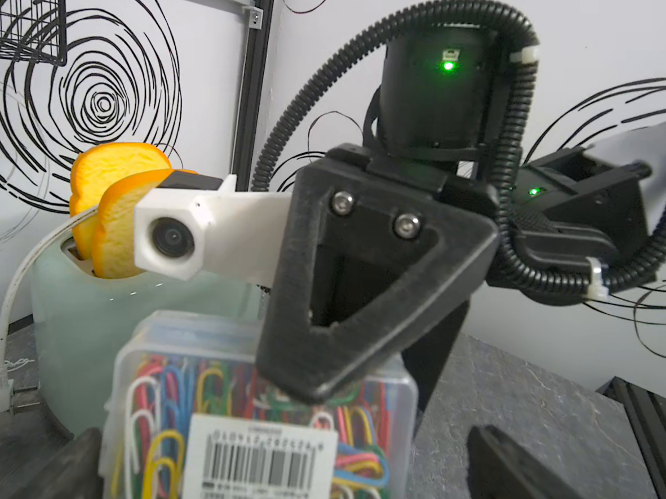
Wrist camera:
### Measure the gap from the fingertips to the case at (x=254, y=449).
roughly 1.9cm

